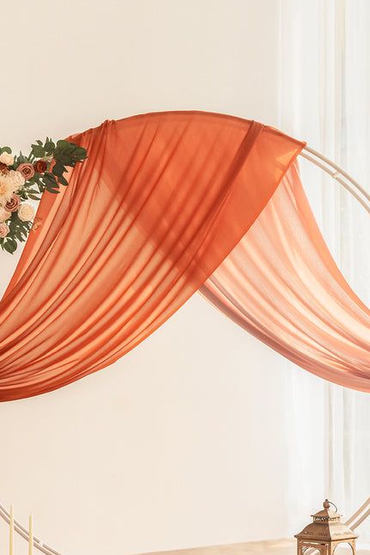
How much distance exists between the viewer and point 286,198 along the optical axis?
4278 mm

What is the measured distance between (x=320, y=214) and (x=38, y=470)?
2.62 m

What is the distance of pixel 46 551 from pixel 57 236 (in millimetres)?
1330

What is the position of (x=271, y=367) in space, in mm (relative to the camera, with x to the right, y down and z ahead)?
(605, 626, 7016)

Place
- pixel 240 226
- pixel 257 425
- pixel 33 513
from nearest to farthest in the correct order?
1. pixel 240 226
2. pixel 33 513
3. pixel 257 425

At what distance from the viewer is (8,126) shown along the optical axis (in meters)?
5.97

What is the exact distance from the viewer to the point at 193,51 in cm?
678

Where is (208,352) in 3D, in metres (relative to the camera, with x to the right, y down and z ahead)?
(0.16, 0.50, 6.74)

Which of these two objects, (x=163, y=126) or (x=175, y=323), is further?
(x=175, y=323)

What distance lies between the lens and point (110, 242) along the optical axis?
13.5ft

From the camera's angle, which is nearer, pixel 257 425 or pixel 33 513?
pixel 33 513

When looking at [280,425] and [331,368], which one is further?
[280,425]

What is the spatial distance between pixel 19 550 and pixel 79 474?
606 mm

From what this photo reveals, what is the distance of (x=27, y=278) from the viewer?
4.10m

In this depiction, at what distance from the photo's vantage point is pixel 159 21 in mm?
6631

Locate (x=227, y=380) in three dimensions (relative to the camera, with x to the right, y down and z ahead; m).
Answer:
(0.28, 0.69, 6.78)

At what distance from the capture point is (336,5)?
6.90m

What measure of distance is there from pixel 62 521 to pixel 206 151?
108 inches

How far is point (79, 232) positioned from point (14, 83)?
2148 mm

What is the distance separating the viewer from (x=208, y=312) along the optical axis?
676 centimetres

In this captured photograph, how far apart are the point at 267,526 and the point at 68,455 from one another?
5.34ft

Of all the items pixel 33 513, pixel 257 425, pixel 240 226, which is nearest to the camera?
pixel 240 226

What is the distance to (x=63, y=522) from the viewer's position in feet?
19.5
